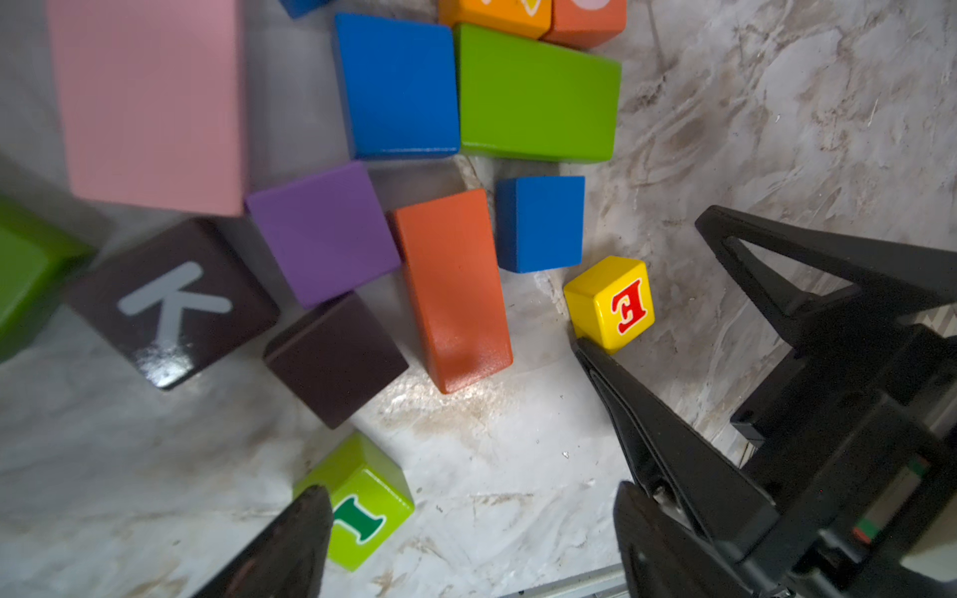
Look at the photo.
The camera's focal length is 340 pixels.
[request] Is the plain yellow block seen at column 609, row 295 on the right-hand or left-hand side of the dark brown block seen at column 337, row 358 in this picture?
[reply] right
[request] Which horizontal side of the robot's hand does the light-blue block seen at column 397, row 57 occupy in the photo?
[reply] left
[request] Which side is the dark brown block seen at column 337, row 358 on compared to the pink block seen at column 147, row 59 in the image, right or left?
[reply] right
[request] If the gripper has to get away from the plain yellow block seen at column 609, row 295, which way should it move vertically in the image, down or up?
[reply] down
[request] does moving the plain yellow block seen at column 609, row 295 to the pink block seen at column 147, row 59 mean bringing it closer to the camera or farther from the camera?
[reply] closer
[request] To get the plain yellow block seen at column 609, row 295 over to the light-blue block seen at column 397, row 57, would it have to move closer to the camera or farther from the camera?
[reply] closer
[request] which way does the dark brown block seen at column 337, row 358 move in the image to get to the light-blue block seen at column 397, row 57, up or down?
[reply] up
